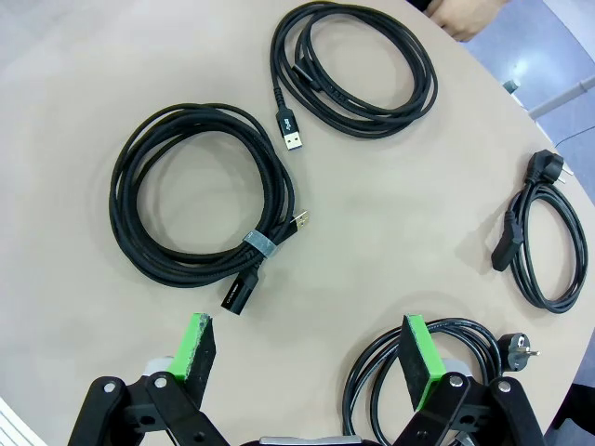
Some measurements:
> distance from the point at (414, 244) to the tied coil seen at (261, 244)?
133 mm
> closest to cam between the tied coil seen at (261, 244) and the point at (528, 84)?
the tied coil seen at (261, 244)
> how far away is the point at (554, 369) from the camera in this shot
298 mm
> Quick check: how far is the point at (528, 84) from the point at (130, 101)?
2020 mm
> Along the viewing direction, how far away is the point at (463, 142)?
302 mm
